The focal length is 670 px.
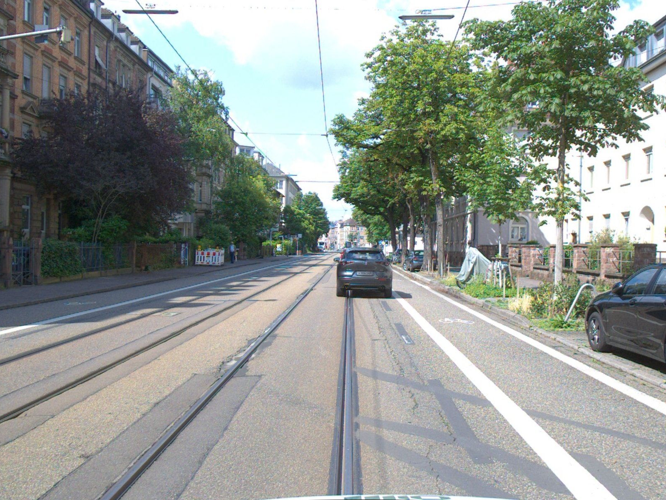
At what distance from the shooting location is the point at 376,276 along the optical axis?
20294 mm

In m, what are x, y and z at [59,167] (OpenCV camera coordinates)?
(-12.65, -3.63, 31.68)

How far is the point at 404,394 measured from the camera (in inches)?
280

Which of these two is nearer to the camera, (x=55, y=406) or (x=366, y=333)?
(x=55, y=406)

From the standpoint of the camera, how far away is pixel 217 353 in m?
9.81

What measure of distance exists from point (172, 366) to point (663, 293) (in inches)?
253

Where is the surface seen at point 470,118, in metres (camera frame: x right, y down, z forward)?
(7.33, -6.65, 35.47)

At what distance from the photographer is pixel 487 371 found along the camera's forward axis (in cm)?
864

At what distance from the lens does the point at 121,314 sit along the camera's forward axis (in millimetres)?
15311

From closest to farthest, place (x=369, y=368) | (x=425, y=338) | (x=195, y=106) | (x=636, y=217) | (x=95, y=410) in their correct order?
(x=95, y=410), (x=369, y=368), (x=425, y=338), (x=636, y=217), (x=195, y=106)

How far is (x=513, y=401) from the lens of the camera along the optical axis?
6.88 metres

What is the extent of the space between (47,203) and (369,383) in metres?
35.6

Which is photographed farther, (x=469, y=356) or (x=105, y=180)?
(x=105, y=180)

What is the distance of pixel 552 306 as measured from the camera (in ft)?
50.3

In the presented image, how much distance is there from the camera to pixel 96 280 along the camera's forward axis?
28217 mm

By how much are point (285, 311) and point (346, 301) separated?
10.7 feet

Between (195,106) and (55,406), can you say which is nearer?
(55,406)

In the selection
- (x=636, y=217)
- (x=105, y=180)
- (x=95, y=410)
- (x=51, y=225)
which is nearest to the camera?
(x=95, y=410)

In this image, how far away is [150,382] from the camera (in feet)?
25.1

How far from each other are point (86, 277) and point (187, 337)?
61.1ft

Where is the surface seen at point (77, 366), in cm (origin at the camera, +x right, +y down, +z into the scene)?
(-331, 143, 887)

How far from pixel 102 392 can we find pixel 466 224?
4667 cm

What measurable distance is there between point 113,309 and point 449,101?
24992 mm
